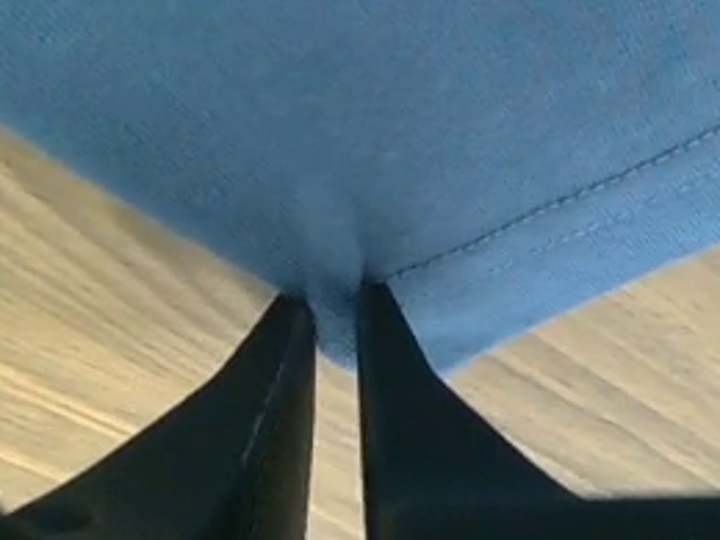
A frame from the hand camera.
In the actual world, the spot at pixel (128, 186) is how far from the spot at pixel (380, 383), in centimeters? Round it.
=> Roughly 4 cm in a straight line.
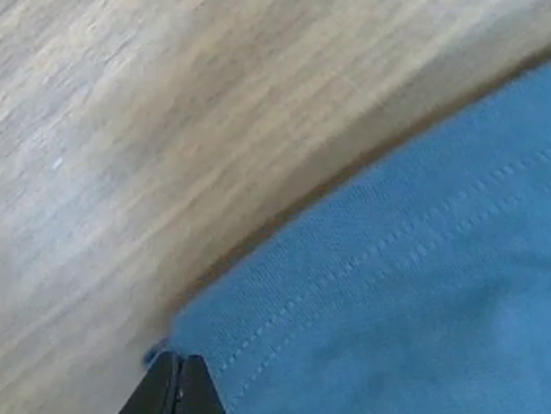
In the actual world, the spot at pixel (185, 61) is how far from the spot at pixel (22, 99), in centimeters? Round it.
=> Roughly 3 cm in a straight line.
